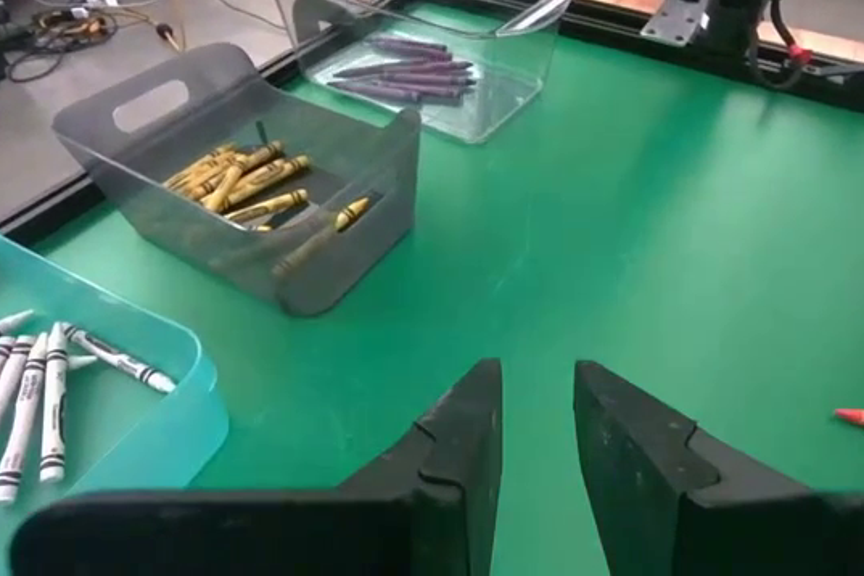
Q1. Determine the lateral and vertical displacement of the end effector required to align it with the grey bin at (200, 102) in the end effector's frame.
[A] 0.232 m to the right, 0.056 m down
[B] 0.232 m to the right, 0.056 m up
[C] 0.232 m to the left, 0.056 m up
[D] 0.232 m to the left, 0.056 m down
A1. [C]

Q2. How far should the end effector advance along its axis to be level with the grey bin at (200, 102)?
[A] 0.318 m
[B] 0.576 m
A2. [A]

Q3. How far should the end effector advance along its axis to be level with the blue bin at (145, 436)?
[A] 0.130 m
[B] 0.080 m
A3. [B]

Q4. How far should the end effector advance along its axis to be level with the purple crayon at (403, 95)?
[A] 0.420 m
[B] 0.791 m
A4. [A]

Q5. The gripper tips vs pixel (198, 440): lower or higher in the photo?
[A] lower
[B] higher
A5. [B]

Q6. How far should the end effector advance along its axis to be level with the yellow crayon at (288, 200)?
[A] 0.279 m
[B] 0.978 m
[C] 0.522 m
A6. [A]

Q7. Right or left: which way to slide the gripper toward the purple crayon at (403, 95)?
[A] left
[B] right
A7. [A]

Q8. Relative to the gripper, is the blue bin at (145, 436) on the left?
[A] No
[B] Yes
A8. [B]

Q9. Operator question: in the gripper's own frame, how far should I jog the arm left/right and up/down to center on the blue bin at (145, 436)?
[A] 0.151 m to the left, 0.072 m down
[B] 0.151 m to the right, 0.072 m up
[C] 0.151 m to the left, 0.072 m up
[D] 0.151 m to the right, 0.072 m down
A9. [A]

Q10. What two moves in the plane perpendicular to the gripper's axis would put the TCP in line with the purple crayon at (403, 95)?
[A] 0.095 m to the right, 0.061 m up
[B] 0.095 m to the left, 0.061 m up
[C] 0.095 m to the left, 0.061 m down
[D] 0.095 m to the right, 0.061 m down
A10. [B]

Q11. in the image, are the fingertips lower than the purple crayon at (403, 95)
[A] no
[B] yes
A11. [B]

